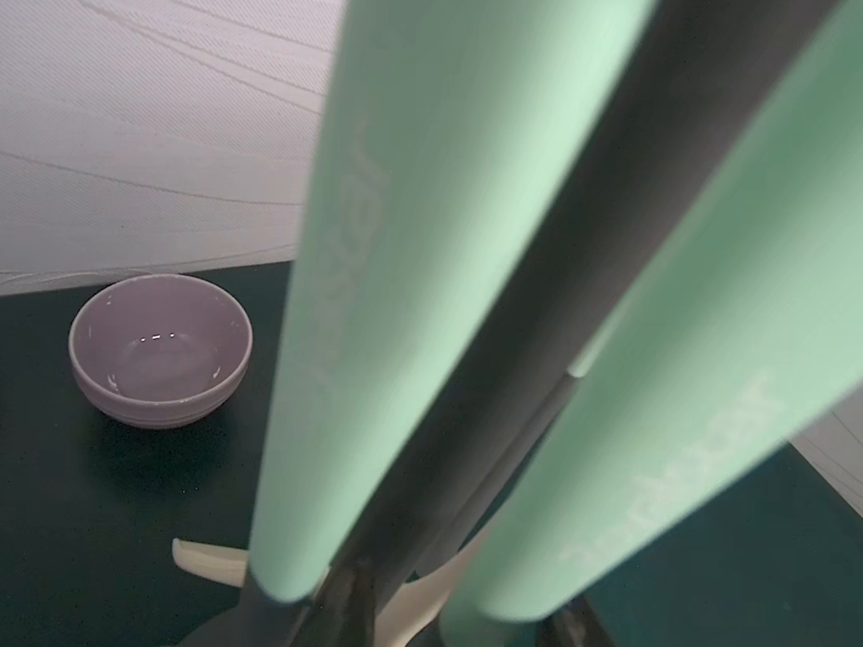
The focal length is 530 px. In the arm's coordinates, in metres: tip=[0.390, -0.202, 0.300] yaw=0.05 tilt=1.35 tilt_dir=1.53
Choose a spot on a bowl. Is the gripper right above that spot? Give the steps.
Bowl: at (160, 333)
Where the gripper would land: below the picture
Gap right in the picture ≈ -0.150 m
Gap up in the picture ≈ 0.256 m
Picture right, in the arm's axes = (cos(yaw), sin(yaw)) = (cos(0.05), sin(0.05)) = (0.999, 0.050)
Picture up, in the arm's axes = (-sin(yaw), cos(yaw)) = (-0.050, 0.999)
Move = gap right × picture right + gap up × picture up = -0.150 × (0.999, 0.050) + 0.256 × (-0.050, 0.999) = (-0.163, 0.248) m
New position = tip + move = (0.390, -0.202) + (-0.163, 0.248) = (0.227, 0.046) m
Distance to move = √((-0.163)² + 0.248²) = 0.297 m
Lined up (within 0.02 m)? 0.297 ≥ 0.02, so no
